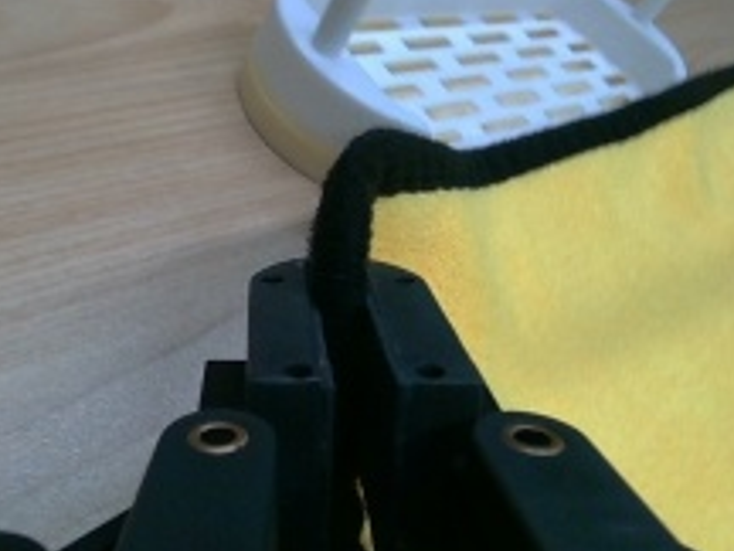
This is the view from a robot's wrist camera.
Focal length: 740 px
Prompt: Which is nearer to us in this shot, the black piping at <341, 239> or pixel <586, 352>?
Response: the black piping at <341, 239>

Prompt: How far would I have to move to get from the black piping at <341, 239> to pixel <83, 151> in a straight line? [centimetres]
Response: 8.0 centimetres

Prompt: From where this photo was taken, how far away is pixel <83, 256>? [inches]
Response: 5.3 inches

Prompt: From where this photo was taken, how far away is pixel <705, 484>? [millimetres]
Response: 173 millimetres

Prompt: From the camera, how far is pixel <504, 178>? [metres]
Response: 0.201 metres

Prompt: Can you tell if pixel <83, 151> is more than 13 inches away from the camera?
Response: no

